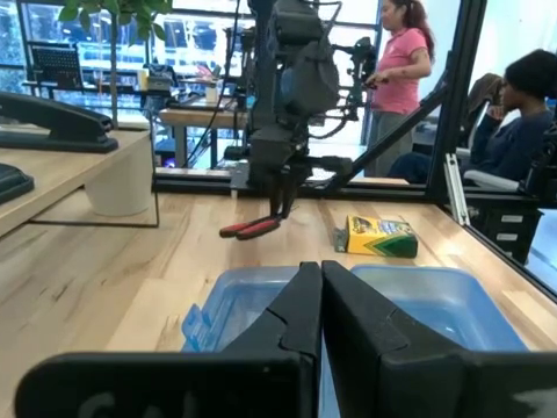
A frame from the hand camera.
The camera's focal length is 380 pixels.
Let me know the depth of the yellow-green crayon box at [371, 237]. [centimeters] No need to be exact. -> 54 centimeters
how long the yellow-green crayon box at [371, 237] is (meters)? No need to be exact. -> 0.12 meters
